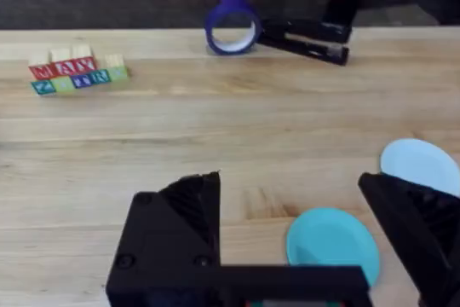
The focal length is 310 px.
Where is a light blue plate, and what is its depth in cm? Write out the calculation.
Location: (329, 239)
Endpoints: (289, 230), (378, 254)
Span in pixels = √((378 - 289)² + (254 - 230)²) = 92 px
Real span ≈ 11.3 cm
Depth = focal length · real span / span in pixels = 310 · 11.3 / 92 = 38.1 cm
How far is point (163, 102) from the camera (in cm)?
52.0
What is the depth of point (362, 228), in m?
0.403
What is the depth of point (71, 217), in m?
0.410
